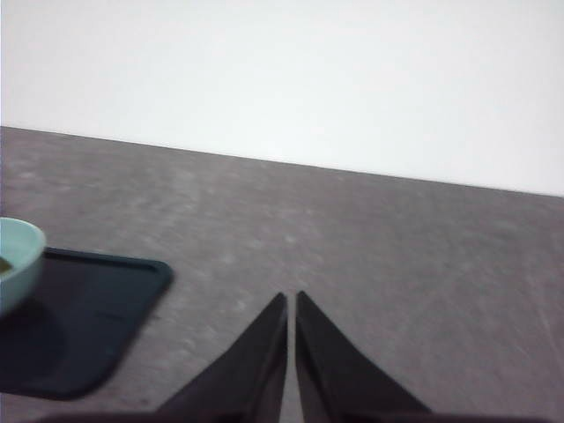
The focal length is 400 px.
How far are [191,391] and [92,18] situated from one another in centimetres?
75.1

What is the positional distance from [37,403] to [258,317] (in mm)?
248

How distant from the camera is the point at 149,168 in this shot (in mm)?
644

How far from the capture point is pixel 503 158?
2.154 ft

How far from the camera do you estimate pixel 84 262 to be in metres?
0.406

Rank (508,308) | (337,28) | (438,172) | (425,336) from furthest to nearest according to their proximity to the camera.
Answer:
(438,172) > (337,28) > (508,308) > (425,336)

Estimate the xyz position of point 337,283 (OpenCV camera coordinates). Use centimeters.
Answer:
(4.9, 7.5, 40.9)

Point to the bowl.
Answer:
(16,259)

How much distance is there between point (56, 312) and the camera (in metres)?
0.338

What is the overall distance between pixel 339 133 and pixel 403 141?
0.107m

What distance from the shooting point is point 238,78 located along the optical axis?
66.7 centimetres

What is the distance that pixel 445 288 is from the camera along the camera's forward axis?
1.362ft

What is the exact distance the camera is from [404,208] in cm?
58.3

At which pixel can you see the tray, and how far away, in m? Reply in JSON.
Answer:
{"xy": [79, 322], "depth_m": 0.329}

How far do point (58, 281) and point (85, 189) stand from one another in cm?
21.6

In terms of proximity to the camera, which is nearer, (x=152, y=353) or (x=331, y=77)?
(x=152, y=353)

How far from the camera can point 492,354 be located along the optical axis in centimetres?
33.8

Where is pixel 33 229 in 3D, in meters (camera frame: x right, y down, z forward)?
(-0.222, 0.017, 0.347)

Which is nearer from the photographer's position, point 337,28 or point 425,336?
point 425,336
